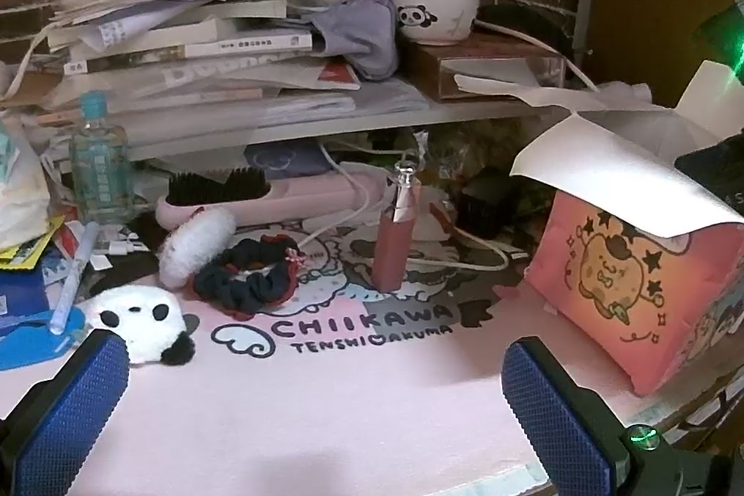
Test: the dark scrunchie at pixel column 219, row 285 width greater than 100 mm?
No.

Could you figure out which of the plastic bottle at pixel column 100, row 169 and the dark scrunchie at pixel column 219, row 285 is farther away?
The plastic bottle.

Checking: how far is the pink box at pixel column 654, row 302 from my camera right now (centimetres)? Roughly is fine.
21 cm.

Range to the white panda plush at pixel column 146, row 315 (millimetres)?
236 mm.

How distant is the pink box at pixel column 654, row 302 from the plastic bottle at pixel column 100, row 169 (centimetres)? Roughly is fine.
42 cm.

